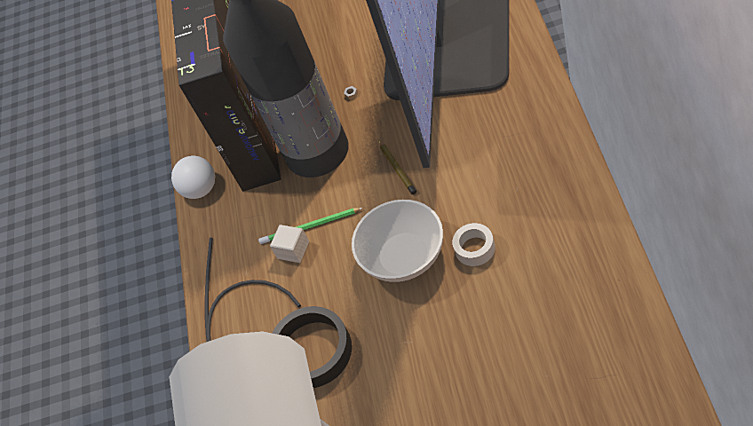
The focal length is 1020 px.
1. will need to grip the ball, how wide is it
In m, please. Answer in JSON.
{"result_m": 0.05}
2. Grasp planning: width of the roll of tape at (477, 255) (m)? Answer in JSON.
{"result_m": 0.05}
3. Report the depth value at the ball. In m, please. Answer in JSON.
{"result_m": 1.31}
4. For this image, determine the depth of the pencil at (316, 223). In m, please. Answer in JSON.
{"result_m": 1.28}
